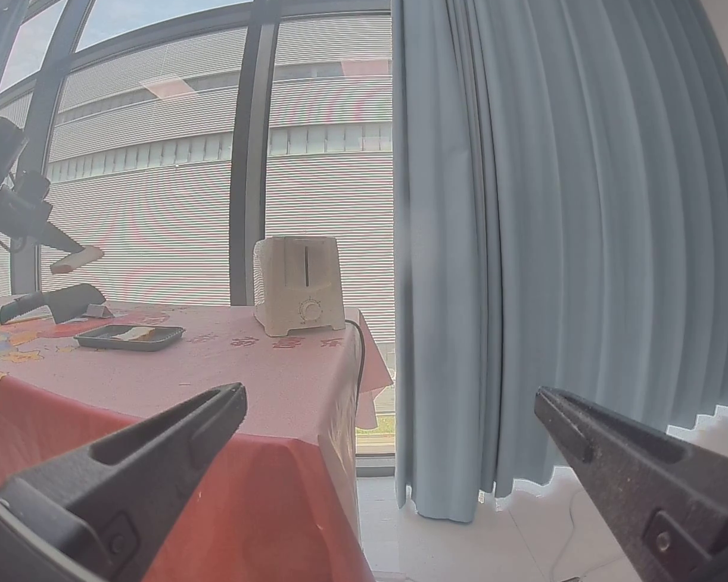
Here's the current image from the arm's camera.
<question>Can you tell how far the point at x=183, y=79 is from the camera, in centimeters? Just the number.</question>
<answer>107.8</answer>
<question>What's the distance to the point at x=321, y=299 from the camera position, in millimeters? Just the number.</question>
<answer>532</answer>
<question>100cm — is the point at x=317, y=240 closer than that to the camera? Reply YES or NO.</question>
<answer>YES.</answer>
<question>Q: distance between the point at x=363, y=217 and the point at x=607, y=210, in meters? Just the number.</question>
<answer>0.891</answer>
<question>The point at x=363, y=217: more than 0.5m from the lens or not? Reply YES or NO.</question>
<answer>YES.</answer>
